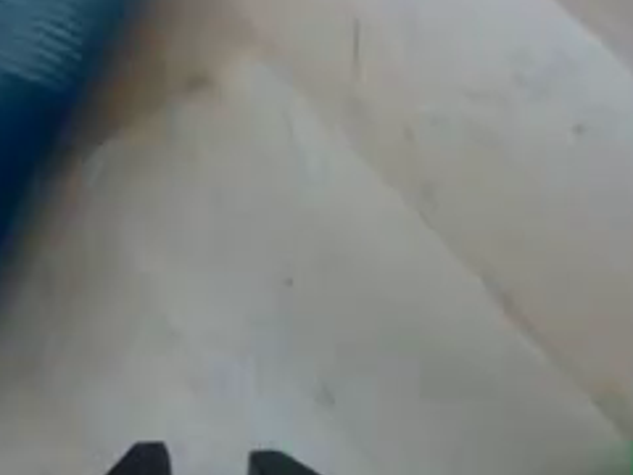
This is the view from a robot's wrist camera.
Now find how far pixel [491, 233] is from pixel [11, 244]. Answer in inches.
3.0 inches
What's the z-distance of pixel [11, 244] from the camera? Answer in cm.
I'd estimate 13.1 centimetres.
